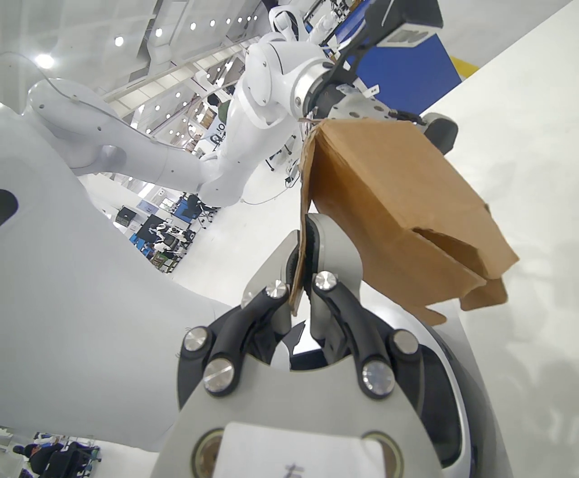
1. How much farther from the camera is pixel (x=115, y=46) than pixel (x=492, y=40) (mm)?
around 2361 mm
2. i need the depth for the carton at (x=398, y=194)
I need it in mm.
around 102 mm
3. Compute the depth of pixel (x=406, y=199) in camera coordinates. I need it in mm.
around 101 mm
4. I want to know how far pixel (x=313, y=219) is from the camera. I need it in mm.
around 111 mm
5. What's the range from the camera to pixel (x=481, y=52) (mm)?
around 1505 mm
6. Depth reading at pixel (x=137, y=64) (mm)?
around 4557 mm
